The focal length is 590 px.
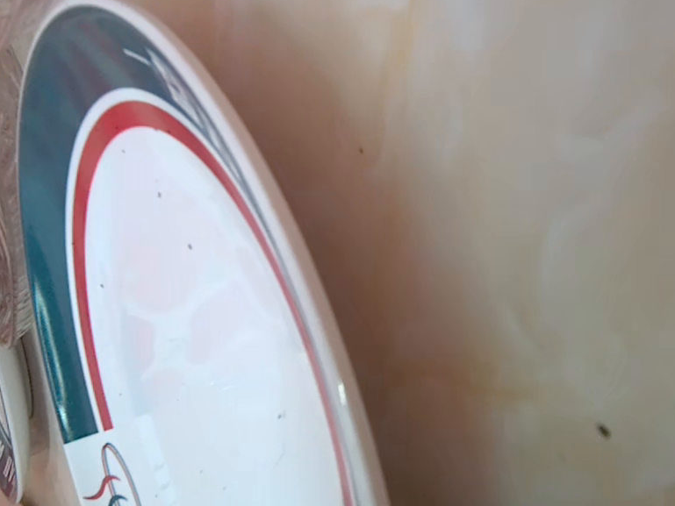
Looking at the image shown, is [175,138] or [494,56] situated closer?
[494,56]

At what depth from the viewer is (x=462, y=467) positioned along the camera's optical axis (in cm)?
8.9

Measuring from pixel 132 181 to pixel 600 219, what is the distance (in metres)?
0.117

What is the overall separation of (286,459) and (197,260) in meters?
0.046

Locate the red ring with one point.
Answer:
(79, 230)

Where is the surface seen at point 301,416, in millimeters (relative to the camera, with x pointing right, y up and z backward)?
(-7, -31, -118)

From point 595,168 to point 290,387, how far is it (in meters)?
0.074

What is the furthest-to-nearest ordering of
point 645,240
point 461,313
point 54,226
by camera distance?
point 54,226, point 461,313, point 645,240

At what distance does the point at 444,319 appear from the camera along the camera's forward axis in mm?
86

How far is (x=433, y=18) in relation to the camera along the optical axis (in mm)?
78

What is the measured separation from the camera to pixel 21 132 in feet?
0.600

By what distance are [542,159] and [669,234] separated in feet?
0.055

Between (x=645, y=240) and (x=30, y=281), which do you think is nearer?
(x=645, y=240)

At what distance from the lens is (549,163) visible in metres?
0.069

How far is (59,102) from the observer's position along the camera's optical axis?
160 mm

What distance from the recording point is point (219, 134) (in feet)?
0.322

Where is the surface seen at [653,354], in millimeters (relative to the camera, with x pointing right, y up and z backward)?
(36, -11, -63)

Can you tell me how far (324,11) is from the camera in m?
0.095
